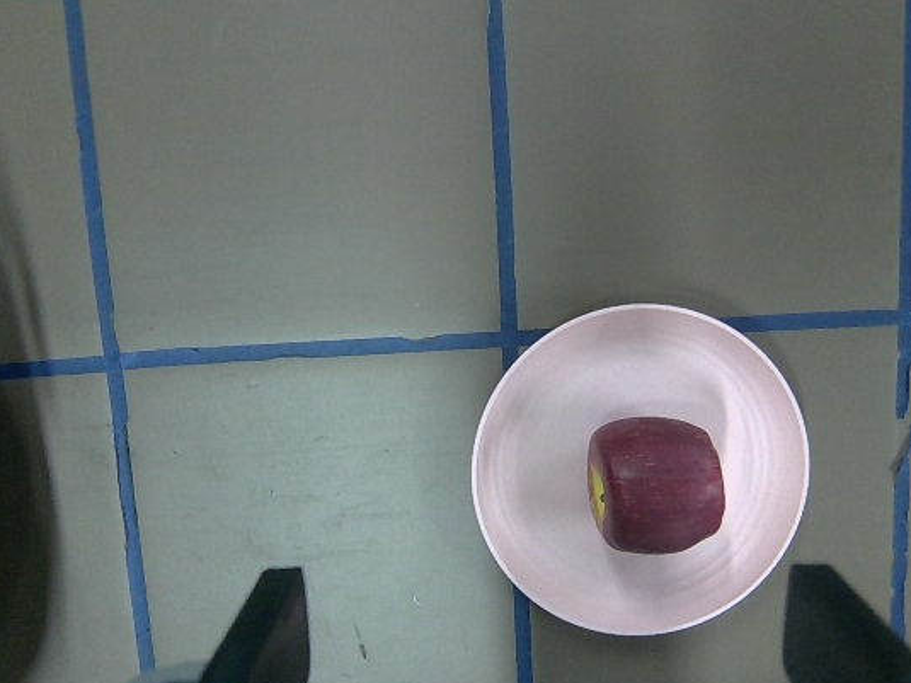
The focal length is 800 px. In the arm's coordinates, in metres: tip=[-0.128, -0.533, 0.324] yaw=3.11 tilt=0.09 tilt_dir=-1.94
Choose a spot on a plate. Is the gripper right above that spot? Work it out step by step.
Plate: at (634, 360)
Where the gripper would land: (503, 398)
Error right in the image ≈ 0.079 m
Error up in the image ≈ 0.020 m
Image right, in the arm's axes = (cos(yaw), sin(yaw)) = (cos(3.11), sin(3.11)) = (-1.000, 0.032)
Image up, in the arm's axes = (-sin(yaw), cos(yaw)) = (-0.032, -1.000)
Move = error right × image right + error up × image up = 0.079 × (-1.000, 0.032) + 0.020 × (-0.032, -1.000) = (-0.080, -0.017) m
Goal = tip + move = (-0.128, -0.533) + (-0.080, -0.017) = (-0.208, -0.550) m
Distance to move = √((-0.080)² + (-0.017)²) = 0.082 m
Lined up (within 0.02 m)? 0.082 ≥ 0.02, so no
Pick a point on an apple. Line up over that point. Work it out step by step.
Apple: at (653, 467)
Where the gripper would land: (503, 398)
Error right in the image ≈ 0.076 m
Error up in the image ≈ -0.031 m
Image right, in the arm's axes = (cos(yaw), sin(yaw)) = (cos(3.11), sin(3.11)) = (-1.000, 0.032)
Image up, in the arm's axes = (-sin(yaw), cos(yaw)) = (-0.032, -1.000)
Move = error right × image right + error up × image up = 0.076 × (-1.000, 0.032) + (-0.031) × (-0.032, -1.000) = (-0.075, 0.033) m
Goal = tip + move = (-0.128, -0.533) + (-0.075, 0.033) = (-0.203, -0.500) m
Distance to move = √((-0.075)² + 0.033²) = 0.082 m
Lined up to begin with (within 0.02 m)? 0.082 ≥ 0.02, so no
